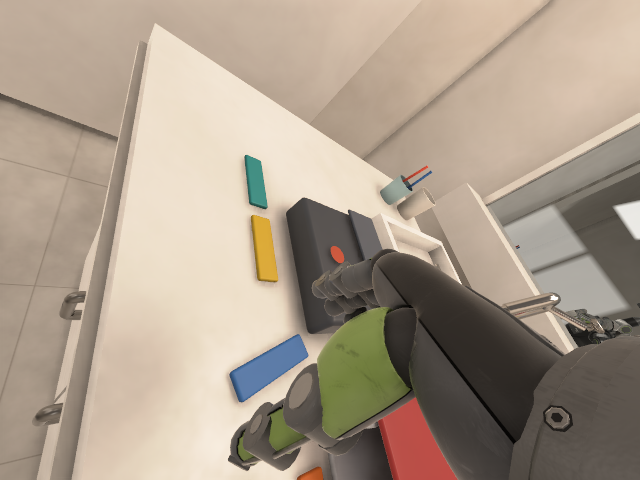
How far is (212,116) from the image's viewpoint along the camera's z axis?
0.437 meters

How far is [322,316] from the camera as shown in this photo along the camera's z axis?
0.336 m

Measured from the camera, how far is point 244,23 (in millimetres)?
948

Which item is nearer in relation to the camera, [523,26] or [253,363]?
[253,363]

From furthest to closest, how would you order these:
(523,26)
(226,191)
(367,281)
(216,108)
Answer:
(523,26) → (216,108) → (226,191) → (367,281)

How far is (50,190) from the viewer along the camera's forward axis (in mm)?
980

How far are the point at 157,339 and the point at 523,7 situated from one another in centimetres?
182.4

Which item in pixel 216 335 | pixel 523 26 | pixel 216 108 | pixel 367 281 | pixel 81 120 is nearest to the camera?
pixel 367 281

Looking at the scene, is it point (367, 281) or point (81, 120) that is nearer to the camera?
point (367, 281)

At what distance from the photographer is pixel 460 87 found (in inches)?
56.39

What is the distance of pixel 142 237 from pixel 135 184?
65 mm

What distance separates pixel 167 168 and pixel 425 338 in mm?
353

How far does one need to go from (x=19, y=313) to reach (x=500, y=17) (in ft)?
6.994

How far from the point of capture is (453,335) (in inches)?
2.67

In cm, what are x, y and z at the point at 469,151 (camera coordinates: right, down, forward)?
(73.7, -43.6, 133.2)

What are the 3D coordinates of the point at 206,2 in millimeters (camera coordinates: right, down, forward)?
(-369, -772, 878)

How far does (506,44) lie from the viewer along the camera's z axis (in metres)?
1.307

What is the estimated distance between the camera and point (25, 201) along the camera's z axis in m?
0.916

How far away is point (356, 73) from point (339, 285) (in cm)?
142.6

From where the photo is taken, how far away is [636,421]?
1.40 inches

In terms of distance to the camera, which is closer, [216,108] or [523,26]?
[216,108]

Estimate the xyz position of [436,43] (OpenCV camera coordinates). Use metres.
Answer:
(0.546, -0.921, 1.267)

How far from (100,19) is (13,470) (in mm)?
1276
